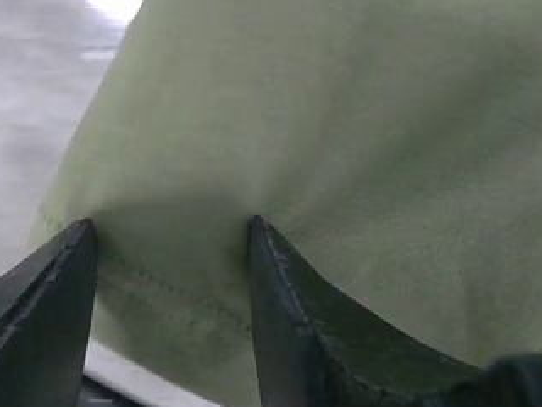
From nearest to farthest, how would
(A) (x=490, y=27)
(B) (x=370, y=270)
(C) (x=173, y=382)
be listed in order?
1. (A) (x=490, y=27)
2. (B) (x=370, y=270)
3. (C) (x=173, y=382)

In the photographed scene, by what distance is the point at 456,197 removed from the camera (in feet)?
0.458

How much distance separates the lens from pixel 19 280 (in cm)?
10.3

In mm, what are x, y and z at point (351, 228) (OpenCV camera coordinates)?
(17, 5, 145)

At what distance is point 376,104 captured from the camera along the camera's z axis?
0.135m

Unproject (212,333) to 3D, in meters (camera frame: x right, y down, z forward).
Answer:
(-0.014, 0.031, 0.161)

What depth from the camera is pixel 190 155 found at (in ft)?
0.473

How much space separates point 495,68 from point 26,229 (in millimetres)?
112

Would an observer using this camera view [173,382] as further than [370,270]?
Yes

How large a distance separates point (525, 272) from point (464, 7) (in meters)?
0.055

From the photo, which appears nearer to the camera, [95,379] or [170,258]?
[170,258]

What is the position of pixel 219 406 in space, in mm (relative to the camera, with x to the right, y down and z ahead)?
(-14, 51, 173)

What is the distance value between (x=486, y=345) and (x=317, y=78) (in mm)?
67

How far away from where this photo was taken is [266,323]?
11.3 centimetres

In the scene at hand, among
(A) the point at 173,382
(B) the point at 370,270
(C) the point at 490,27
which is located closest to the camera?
(C) the point at 490,27

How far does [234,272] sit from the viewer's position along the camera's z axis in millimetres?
154

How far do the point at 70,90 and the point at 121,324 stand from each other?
0.059m

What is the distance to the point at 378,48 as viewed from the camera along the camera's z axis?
13.1 cm

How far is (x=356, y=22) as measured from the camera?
0.427 feet

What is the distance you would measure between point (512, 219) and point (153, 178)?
75mm

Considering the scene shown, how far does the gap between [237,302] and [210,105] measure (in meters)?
0.047

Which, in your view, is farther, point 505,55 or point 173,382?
point 173,382

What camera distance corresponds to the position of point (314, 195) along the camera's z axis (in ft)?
0.472
